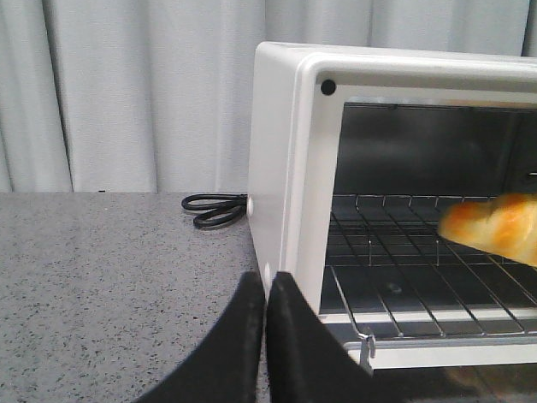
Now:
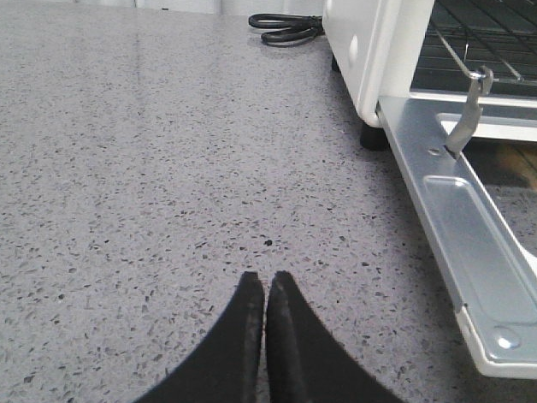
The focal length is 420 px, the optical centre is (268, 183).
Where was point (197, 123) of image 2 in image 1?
[125, 349]
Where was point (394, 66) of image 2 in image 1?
hidden
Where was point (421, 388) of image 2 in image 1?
out of view
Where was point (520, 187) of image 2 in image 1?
[430, 398]
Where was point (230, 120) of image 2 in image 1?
[158, 339]
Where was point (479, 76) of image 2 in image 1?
[366, 336]
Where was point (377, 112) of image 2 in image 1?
hidden
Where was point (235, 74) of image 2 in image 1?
[166, 272]
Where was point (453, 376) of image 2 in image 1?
out of view
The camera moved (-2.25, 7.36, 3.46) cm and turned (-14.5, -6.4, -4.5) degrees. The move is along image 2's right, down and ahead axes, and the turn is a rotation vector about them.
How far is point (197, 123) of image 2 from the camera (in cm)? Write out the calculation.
Same point in image 1: (125, 349)
Lens distortion: small
Corrected for the turn = (125, 349) rotated by (14.5, 6.4, 4.5) degrees = (175, 223)
Shift in y = 223 - 123 = 100 px
Pixels from centre = 223 - 183 = 40 px
Depth = (focal length * move down - pixels from centre * move ahead) / shift = (420 * 7.36 - 40 * 3.46) / 100 = (3091.2 - 138.4) / 100 = 2952.8 / 100 = 29.5 cm
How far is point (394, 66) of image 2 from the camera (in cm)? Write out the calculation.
Same point in image 1: hidden, so can't triangulate
Depth by eye: about 23.5 cm
